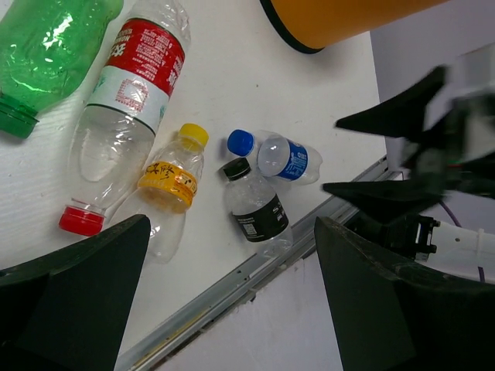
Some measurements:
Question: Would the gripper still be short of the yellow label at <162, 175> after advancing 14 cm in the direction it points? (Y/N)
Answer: N

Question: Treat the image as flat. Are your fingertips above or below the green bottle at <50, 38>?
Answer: Below

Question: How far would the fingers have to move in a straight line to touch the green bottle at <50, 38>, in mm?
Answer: Roughly 201 mm

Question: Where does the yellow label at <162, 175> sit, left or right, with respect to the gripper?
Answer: Left

